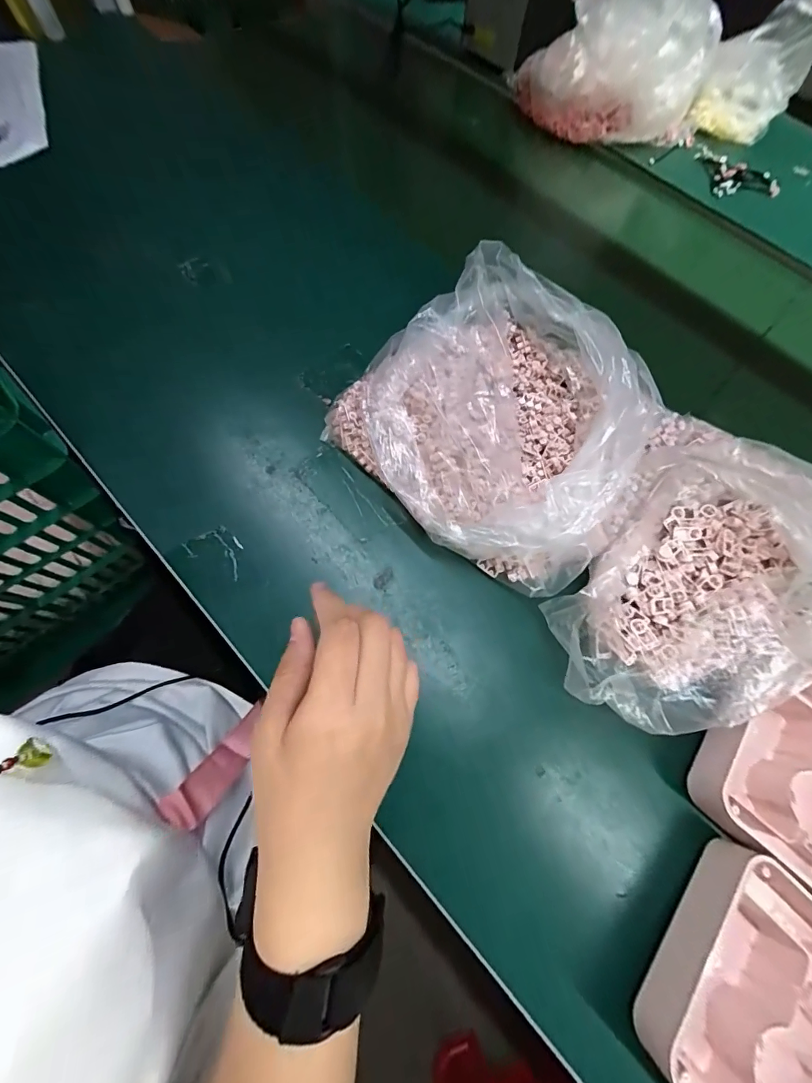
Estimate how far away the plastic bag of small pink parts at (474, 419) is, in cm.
36.4
